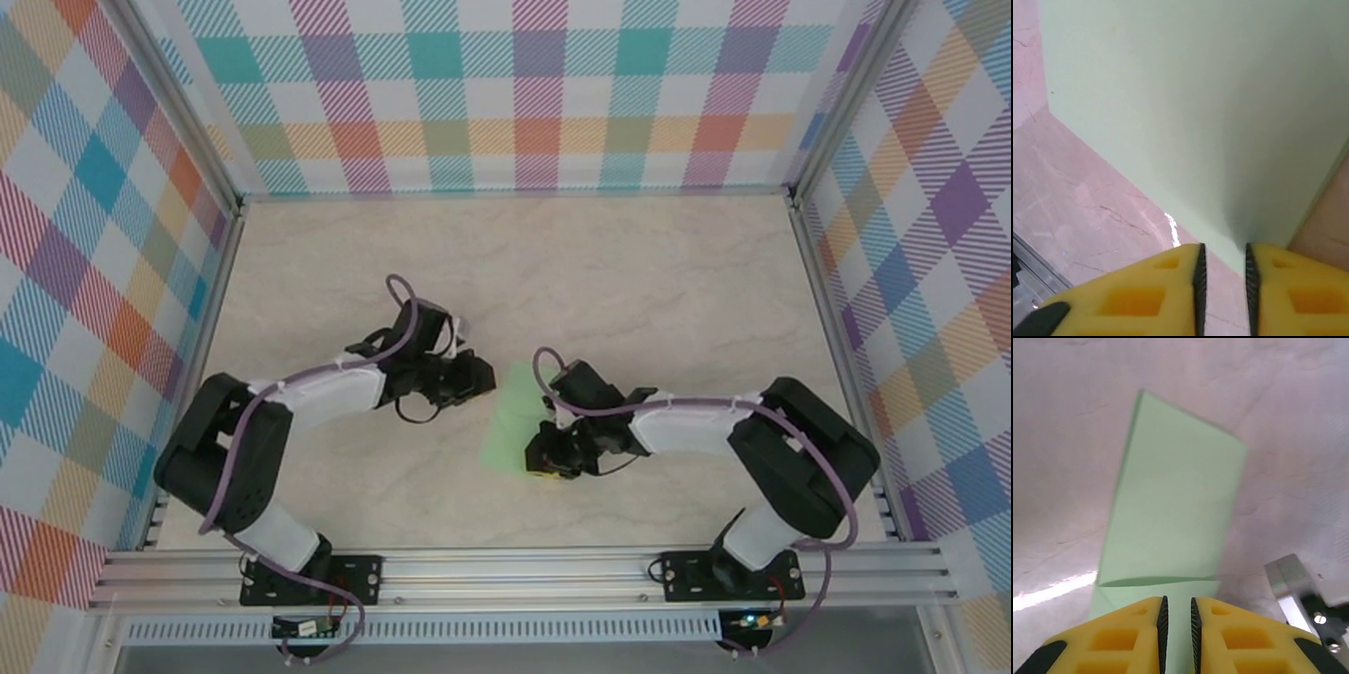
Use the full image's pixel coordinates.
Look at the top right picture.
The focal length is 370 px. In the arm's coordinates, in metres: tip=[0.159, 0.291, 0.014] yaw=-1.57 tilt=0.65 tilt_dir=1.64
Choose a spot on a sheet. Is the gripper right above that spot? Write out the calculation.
Sheet: at (1224, 56)
Spot straight below the gripper: (1242, 244)
Offset right in the picture ≈ -0.005 m
Offset up in the picture ≈ 0.051 m
Picture right, in the arm's axes = (cos(yaw), sin(yaw)) = (cos(-1.57), sin(-1.57)) = (0.001, -1.000)
Picture up, in the arm's axes = (-sin(yaw), cos(yaw)) = (1.000, 0.001)
Move = offset right * picture right + offset up * picture up = -0.005 * (0.001, -1.000) + 0.051 * (1.000, 0.001) = (0.051, 0.005) m
Target = tip + move = (0.159, 0.291) + (0.051, 0.005) = (0.210, 0.296) m
Distance to move = sqrt(0.051^2 + 0.005^2) = 0.051 m
Lined up (within 0.02 m)? 0.051 >= 0.02, so no
